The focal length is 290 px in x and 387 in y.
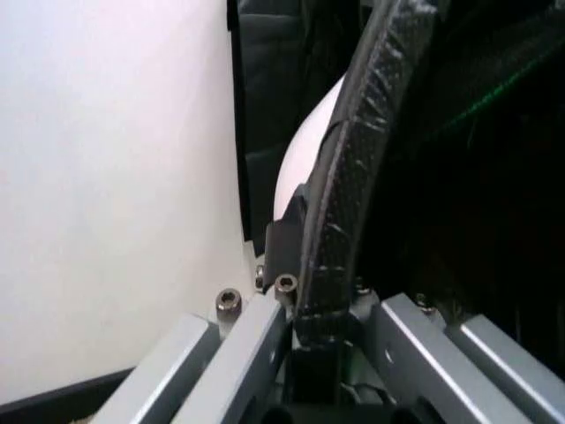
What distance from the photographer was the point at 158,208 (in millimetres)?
393

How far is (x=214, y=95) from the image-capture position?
379mm

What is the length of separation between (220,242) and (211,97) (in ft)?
0.528

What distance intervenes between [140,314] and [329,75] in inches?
14.73

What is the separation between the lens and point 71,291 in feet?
1.249

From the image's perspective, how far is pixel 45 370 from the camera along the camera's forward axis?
39.7 centimetres

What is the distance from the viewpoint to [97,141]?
34.4 centimetres

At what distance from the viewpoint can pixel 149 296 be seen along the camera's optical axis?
42.3cm

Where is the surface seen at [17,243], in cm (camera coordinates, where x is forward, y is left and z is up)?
(34.3, 32.3, -2.7)

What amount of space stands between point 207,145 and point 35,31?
199 millimetres

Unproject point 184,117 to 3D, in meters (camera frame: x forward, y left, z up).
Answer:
(0.373, 0.128, 0.094)

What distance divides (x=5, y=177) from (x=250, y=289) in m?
0.332

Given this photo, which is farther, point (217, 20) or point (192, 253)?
point (192, 253)

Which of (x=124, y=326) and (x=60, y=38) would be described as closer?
(x=60, y=38)

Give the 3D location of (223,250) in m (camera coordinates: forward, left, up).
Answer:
(0.446, 0.091, -0.043)

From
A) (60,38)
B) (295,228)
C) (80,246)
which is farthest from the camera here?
(80,246)

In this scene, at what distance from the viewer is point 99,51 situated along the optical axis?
1.054ft

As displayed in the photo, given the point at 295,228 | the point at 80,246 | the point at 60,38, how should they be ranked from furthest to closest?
the point at 80,246
the point at 60,38
the point at 295,228

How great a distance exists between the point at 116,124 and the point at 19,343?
25.8 centimetres

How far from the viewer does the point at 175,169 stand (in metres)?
0.386

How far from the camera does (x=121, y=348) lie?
0.429 metres

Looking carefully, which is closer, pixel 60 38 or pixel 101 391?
pixel 60 38

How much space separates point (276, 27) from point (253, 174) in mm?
138
